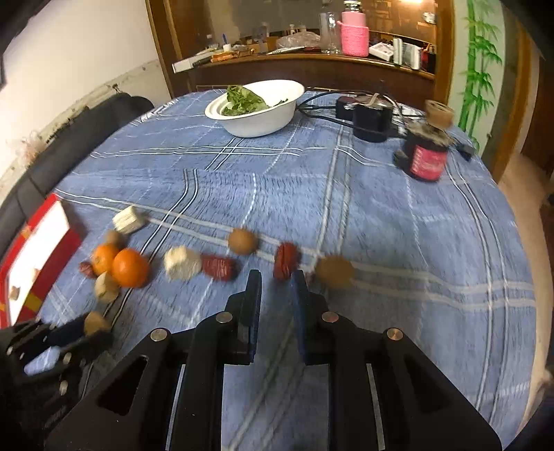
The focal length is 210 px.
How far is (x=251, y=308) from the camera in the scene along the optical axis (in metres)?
0.084

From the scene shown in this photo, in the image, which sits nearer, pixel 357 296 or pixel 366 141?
pixel 357 296

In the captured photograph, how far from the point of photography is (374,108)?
220 millimetres

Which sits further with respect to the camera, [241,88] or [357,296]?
[241,88]

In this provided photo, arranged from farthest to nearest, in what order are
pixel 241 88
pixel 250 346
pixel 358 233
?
pixel 241 88 > pixel 358 233 > pixel 250 346

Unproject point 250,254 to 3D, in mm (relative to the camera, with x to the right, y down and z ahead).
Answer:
(-18, 21, 165)

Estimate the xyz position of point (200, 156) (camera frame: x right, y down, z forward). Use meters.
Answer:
(-0.105, -0.099, 0.280)

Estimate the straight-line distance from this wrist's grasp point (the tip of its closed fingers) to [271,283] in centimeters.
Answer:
1.9

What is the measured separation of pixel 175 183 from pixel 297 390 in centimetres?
24.3

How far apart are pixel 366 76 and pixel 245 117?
44.7cm

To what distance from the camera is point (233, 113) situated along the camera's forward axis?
295mm

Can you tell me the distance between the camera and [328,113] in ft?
1.067

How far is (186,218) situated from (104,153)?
1.449ft

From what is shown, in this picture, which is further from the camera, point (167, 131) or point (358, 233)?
point (167, 131)

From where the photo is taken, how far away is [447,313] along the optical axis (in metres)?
0.104

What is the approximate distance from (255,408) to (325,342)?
0.246 feet

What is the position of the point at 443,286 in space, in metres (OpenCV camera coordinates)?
(0.126, 0.044, 0.116)

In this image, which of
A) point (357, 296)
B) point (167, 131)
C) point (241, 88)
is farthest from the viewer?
point (167, 131)

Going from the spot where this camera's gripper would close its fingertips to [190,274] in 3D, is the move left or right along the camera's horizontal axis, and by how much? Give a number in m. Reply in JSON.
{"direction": "left", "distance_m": 0.065}

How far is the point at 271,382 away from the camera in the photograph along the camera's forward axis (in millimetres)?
103

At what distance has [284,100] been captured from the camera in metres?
0.301

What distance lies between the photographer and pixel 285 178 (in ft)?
0.610

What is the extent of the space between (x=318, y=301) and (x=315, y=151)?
200 millimetres

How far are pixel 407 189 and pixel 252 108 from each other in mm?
241

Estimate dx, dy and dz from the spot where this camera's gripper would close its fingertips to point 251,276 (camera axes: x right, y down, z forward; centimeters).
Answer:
(-1.3, -1.0, -1.9)

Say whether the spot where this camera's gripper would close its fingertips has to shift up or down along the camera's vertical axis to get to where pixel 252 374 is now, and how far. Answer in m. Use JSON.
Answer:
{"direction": "down", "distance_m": 0.054}

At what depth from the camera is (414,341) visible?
10.1 centimetres
